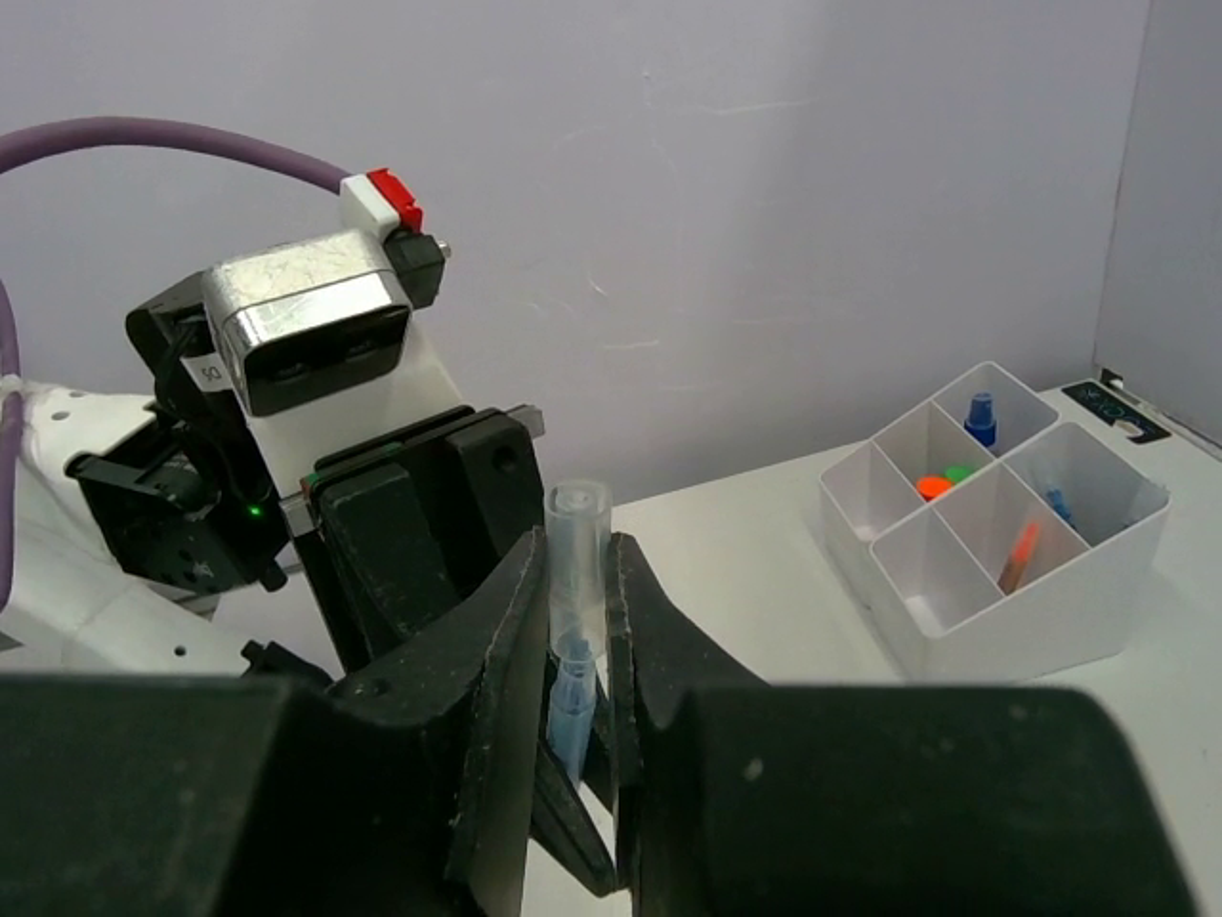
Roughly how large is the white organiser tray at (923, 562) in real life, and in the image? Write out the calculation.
Physical span ≈ 21.5 cm
Edge pixels: (918, 405), (1088, 660)
Apparent span = sqrt((1088 - 918)^2 + (660 - 405)^2) = 306 px
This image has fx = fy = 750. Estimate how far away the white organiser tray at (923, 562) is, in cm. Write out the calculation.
Depth = focal length * physical span / apparent span = 750 * 21.5 / 306 = 52.7 cm
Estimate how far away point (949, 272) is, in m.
0.71
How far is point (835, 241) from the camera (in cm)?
68.1
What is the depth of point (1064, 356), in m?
0.78
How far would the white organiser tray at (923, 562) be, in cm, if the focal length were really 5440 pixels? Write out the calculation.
Depth = focal length * physical span / apparent span = 5440 * 21.5 / 306 = 382.2 cm
